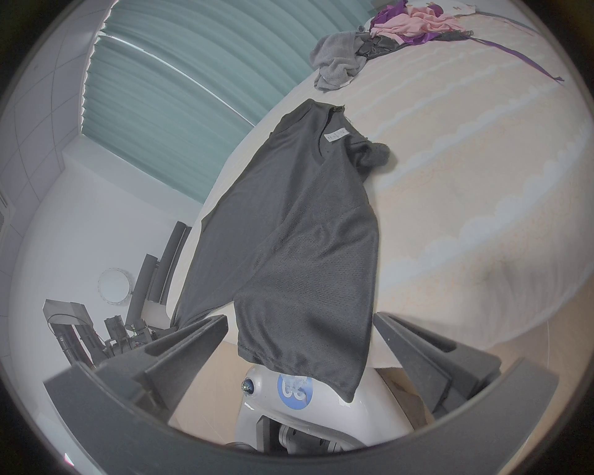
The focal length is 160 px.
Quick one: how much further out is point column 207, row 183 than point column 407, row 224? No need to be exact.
2064 mm

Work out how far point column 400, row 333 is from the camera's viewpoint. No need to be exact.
61 mm

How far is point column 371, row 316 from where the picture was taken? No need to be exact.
91 mm

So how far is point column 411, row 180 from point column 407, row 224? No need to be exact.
39 mm

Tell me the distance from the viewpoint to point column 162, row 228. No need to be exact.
1873 mm

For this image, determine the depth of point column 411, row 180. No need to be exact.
105 mm

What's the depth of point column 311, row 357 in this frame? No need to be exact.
109 mm

